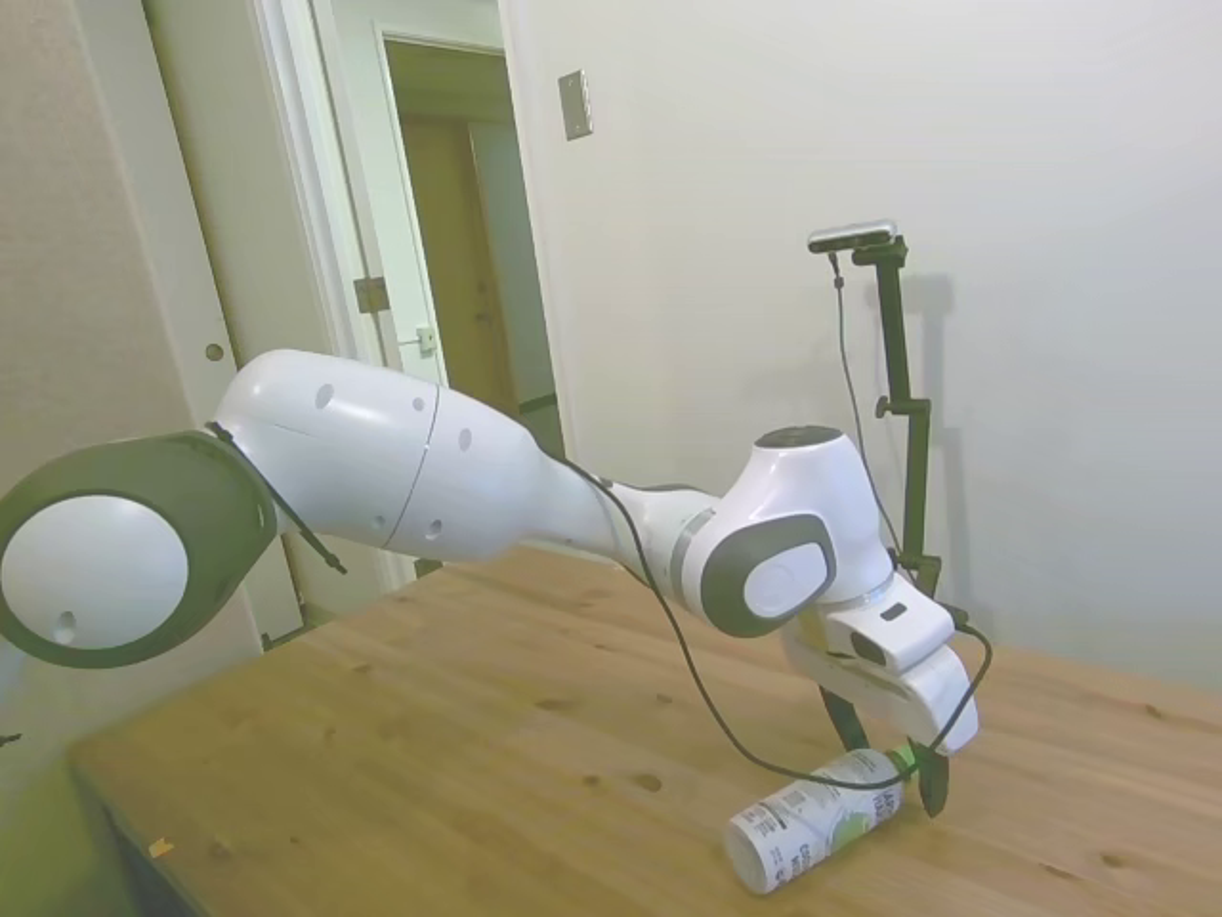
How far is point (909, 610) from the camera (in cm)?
57.2
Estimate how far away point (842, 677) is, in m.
0.647
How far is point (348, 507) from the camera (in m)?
0.423
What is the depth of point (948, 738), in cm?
54.8
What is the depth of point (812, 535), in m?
0.536
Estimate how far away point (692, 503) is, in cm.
60.3
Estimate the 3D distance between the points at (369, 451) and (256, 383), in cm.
6.9
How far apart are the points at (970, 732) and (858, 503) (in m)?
0.186
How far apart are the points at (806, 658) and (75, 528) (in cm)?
57.1
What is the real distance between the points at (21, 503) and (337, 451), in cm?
13.7
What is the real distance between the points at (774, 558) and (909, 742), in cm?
22.0
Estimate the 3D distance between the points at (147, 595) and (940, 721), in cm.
50.7
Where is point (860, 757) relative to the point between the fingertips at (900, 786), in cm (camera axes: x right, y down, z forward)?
-2.6, -1.3, 3.1
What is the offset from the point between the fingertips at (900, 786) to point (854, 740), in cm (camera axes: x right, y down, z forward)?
-3.2, -3.1, 2.6
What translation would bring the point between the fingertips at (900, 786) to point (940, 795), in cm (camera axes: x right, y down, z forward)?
1.3, -1.5, -5.2
